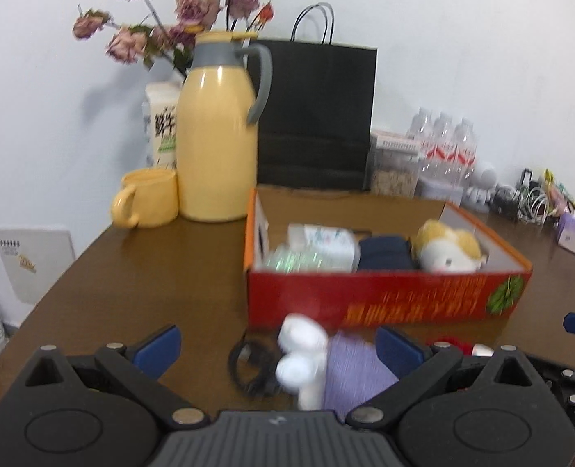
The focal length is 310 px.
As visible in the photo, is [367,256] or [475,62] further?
[475,62]

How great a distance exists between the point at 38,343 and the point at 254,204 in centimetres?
29.9

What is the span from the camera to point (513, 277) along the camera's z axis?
0.27m

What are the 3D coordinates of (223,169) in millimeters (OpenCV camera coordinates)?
(-99, -100, 465)

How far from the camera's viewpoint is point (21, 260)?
31.52 inches

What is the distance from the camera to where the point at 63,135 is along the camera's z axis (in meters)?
0.65

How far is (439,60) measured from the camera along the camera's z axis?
609 mm

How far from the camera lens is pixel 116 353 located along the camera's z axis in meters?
0.08

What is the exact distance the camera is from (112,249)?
15.54 inches

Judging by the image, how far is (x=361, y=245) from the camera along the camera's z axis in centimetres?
39.3

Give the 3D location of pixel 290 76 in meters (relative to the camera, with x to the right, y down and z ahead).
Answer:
(0.008, -0.309, 0.544)

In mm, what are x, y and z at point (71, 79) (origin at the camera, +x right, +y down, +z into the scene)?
(-570, -425, 593)

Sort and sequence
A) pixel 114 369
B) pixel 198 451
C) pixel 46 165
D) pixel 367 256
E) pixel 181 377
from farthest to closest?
pixel 46 165
pixel 367 256
pixel 181 377
pixel 114 369
pixel 198 451

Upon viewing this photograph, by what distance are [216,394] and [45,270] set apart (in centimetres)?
99.8

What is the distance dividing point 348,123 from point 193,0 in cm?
37.5

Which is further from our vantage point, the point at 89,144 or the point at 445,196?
the point at 89,144

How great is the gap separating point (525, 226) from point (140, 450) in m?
0.90

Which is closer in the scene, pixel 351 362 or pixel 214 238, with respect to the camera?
pixel 351 362

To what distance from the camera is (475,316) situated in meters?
0.29

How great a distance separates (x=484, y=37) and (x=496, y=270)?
674mm

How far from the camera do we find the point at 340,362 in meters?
0.22

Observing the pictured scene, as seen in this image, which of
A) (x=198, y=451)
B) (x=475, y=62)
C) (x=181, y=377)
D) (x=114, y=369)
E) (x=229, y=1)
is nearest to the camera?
(x=198, y=451)

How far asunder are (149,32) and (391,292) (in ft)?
2.06
